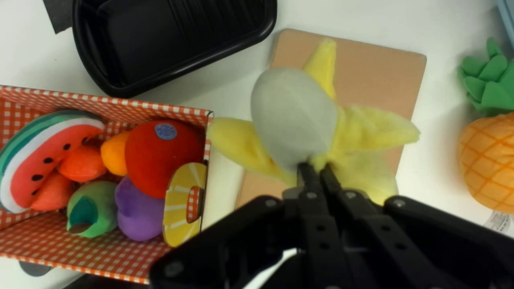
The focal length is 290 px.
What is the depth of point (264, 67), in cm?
37.1
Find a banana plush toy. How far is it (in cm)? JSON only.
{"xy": [304, 129], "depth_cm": 14.6}
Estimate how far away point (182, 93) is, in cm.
38.6
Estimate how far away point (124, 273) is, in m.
0.298
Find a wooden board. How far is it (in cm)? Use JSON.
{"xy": [379, 71], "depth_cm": 34.5}
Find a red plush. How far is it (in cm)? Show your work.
Pixel: (165, 141)
Endpoints: (131, 180), (189, 124)
Size in the image = sqrt((189 - 131)^2 + (180 - 124)^2) = 81 px
Physical size: about 8.2 cm
Depth = focal length * physical size / size in the image = 290 * 8.2 / 81 = 29.4 cm
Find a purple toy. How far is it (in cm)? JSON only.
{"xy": [139, 208], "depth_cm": 32.1}
